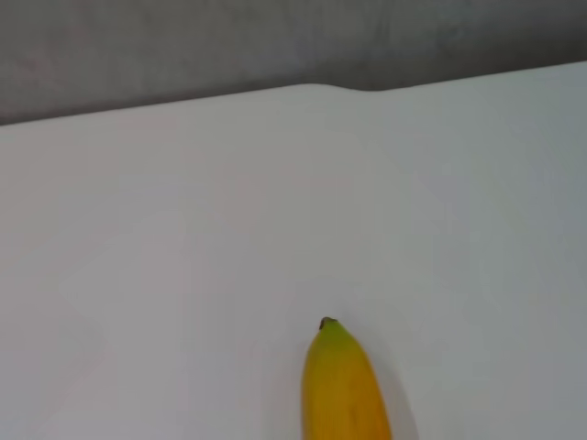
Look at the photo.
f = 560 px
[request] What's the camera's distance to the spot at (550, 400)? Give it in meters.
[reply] 0.255 m
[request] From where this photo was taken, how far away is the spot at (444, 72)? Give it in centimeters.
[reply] 46.0 cm
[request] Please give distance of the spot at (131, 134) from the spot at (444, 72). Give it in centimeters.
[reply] 25.4 cm
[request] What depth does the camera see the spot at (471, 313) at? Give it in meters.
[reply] 0.288 m
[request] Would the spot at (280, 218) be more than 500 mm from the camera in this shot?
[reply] nope
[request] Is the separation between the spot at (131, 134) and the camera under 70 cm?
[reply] yep
